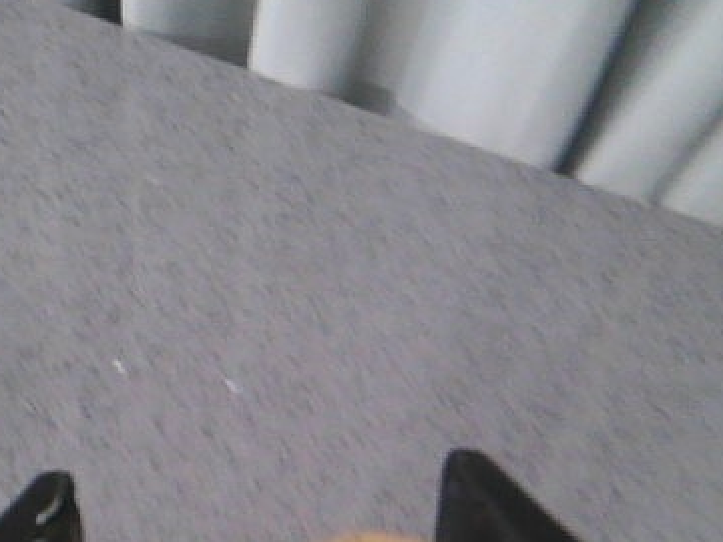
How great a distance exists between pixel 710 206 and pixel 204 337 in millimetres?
278

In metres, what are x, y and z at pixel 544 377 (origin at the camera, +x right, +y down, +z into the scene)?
(0.085, 0.050, 0.474)

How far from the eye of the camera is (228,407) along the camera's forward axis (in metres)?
0.435

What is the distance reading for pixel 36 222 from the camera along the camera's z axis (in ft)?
1.566

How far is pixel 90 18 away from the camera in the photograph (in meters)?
0.570

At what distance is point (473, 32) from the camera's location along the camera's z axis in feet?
1.705

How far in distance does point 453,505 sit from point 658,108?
0.432 meters

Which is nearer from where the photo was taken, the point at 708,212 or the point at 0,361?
the point at 0,361

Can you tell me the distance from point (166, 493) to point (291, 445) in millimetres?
59

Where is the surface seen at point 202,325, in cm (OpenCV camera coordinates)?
(-7.5, 2.6, 45.8)

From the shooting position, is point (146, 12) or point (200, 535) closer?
point (200, 535)

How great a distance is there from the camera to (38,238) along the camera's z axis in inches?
18.59

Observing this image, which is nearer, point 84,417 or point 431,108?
point 84,417

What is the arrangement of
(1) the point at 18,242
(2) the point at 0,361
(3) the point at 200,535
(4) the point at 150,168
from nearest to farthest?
(3) the point at 200,535 → (2) the point at 0,361 → (1) the point at 18,242 → (4) the point at 150,168

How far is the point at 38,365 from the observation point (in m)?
0.431

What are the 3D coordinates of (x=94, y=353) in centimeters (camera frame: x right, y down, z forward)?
(-12.2, 3.8, 44.0)

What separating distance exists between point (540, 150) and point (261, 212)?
15.9 cm

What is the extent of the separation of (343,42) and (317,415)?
0.226 meters

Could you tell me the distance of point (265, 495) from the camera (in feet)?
1.357

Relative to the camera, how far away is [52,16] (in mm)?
564

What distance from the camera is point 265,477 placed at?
418mm

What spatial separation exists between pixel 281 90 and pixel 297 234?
104mm

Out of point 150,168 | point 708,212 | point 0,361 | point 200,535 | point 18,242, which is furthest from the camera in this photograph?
point 708,212
